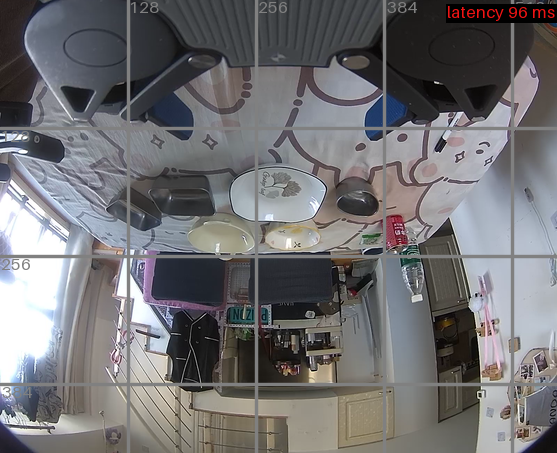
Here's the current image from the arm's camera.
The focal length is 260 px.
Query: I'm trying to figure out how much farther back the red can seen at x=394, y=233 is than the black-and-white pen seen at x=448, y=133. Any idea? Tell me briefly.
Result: Just about 23.8 cm.
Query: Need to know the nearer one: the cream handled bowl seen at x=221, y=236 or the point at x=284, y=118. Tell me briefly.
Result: The point at x=284, y=118, it seems.
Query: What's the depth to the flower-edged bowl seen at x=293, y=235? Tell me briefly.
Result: 75.1 cm or so.
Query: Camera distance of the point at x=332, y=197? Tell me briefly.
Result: 60.9 cm or so.
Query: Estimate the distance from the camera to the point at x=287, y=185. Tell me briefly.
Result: Maybe 56.9 cm.
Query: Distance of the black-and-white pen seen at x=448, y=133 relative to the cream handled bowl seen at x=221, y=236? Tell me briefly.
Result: Best guess: 62.6 cm.
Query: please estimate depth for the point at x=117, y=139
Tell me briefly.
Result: Looks like 43.2 cm.
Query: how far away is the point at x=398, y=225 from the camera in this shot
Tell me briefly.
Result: That's 66.4 cm.
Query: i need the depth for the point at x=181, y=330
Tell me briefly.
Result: 195.9 cm, roughly.
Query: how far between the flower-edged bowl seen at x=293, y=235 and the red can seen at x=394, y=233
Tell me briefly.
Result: Roughly 29.0 cm in a straight line.
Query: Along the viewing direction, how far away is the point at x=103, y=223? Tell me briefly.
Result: Somewhere near 71.8 cm.
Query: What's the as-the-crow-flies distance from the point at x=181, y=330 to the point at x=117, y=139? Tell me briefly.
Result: Estimated: 206.0 cm.
